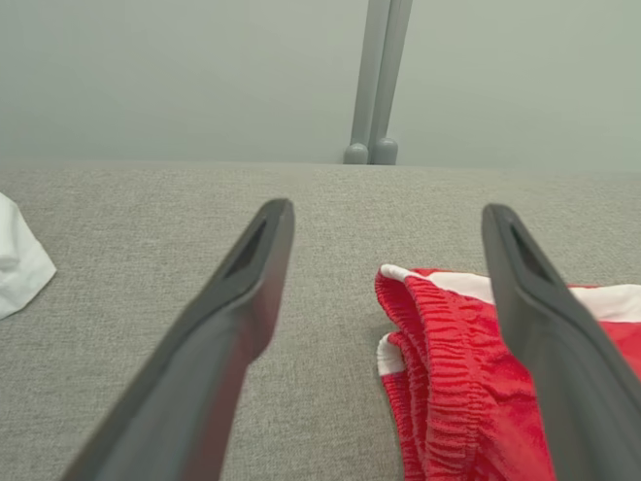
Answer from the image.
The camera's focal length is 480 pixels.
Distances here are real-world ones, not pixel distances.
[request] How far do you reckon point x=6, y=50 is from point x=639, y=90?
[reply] about 971 mm
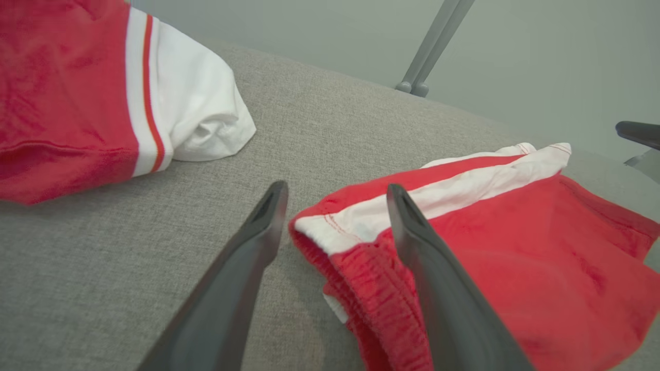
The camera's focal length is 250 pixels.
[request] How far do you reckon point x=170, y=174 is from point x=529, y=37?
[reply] about 732 mm
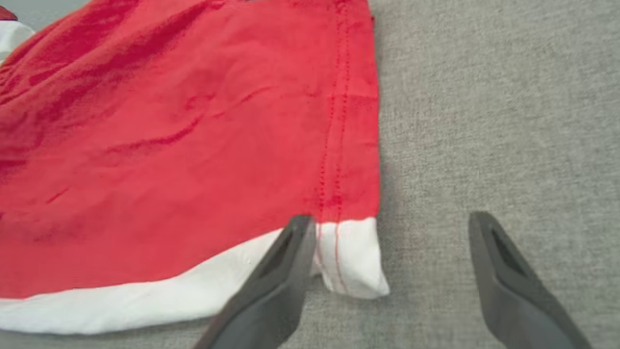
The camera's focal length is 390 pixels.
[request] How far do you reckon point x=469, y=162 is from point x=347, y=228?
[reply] about 42 mm
